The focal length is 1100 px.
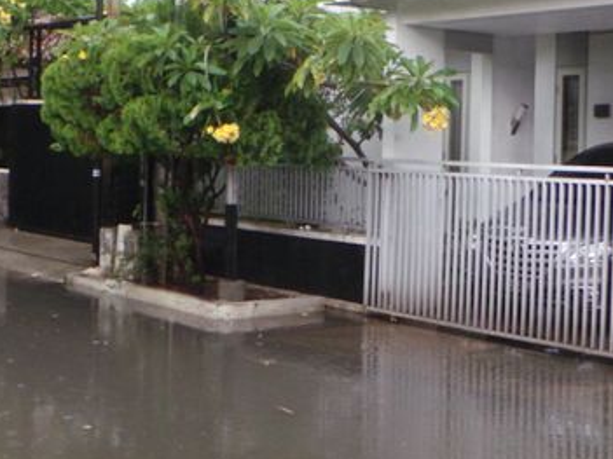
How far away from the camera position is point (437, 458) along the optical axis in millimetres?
6657

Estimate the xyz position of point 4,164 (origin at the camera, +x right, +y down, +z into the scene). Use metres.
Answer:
(-5.45, -1.16, 19.68)

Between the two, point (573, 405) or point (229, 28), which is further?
point (229, 28)

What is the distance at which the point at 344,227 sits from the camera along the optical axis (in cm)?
1176

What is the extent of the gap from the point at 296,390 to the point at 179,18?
14.8 feet

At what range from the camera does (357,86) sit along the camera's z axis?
10.6 metres

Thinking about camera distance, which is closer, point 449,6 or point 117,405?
point 117,405

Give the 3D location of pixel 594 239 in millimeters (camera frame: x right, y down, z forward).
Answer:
(2359, 81, 9096)

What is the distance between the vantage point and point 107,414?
7426mm

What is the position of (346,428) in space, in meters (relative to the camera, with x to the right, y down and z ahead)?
(0.26, 1.28, 7.23)

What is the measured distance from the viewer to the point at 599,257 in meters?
9.03

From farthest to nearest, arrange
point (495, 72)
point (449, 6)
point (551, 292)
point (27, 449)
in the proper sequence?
point (495, 72) > point (449, 6) > point (551, 292) > point (27, 449)

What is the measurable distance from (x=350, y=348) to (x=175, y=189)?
3356 millimetres

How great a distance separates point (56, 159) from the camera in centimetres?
1716

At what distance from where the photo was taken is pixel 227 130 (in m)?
10.4

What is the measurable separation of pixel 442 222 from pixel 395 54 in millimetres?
1642

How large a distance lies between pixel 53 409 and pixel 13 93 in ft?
47.7

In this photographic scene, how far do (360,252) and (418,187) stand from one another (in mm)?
1099

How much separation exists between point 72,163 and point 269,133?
6.94m

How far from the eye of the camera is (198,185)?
12.4 meters

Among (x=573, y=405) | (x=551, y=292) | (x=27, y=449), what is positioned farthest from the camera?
(x=551, y=292)

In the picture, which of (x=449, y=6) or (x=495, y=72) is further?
(x=495, y=72)

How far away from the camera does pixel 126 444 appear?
674cm
